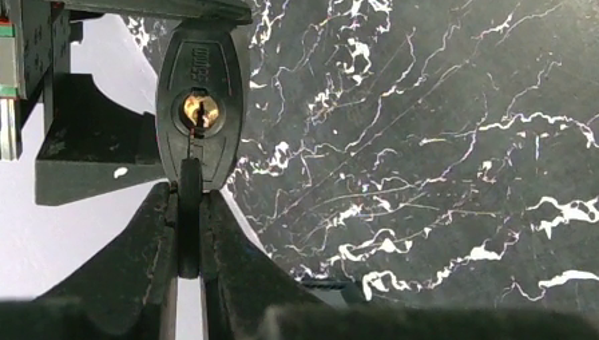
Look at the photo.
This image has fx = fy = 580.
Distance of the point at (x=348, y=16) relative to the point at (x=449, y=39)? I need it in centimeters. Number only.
9.8
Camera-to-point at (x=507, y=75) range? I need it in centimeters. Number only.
40.8
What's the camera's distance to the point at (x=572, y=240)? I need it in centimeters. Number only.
43.1
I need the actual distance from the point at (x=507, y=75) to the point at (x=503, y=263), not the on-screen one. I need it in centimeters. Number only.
15.8
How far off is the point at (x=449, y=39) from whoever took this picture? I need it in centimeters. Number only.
42.9
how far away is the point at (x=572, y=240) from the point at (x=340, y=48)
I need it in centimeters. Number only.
23.0
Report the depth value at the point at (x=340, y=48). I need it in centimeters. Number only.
51.9
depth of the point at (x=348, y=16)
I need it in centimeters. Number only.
49.3
